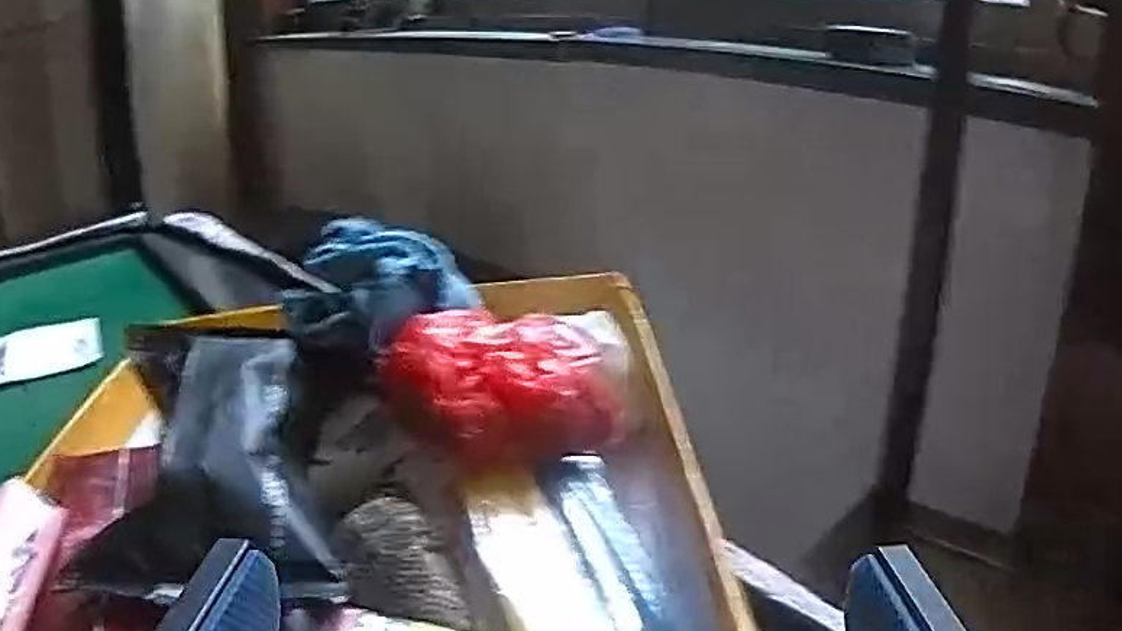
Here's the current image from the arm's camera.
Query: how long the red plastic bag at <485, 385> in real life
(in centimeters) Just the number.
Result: 7.4
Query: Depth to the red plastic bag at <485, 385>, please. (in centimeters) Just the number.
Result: 26.3
